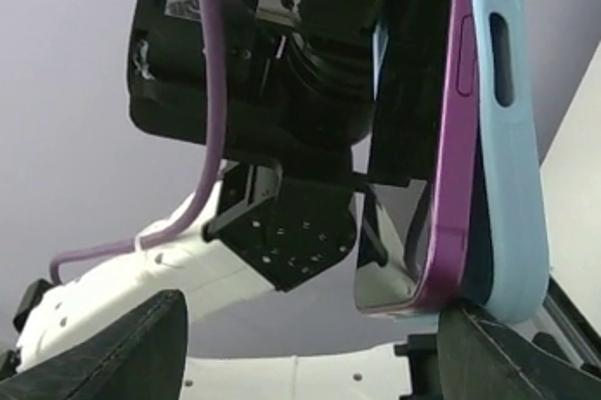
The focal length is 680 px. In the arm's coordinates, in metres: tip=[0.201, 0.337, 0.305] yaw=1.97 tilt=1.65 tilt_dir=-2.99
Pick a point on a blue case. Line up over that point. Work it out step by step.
Blue case: pixel (511, 106)
Spot straight below the gripper: right of the image
Error right in the image ~ 0.052 m, after correcting for the viewing angle (in raw pixels, the point is left of the landing spot)
Error up in the image ~ 0.014 m
Image right, in the arm's axes = (cos(yaw), sin(yaw)) = (cos(1.97), sin(1.97)) = (-0.389, 0.921)
Image up, in the arm's axes = (-sin(yaw), cos(yaw)) = (-0.921, -0.389)
Move = error right * image right + error up * image up = 0.052 * (-0.389, 0.921) + 0.014 * (-0.921, -0.389) = (-0.033, 0.042) m
Goal = tip + move = (0.201, 0.337) + (-0.033, 0.042) = (0.168, 0.379) m
Distance to move = sqrt((-0.033)**2 + 0.042**2) = 0.053 m
Lined up before the move (within 0.02 m)? 0.053 >= 0.02, so no
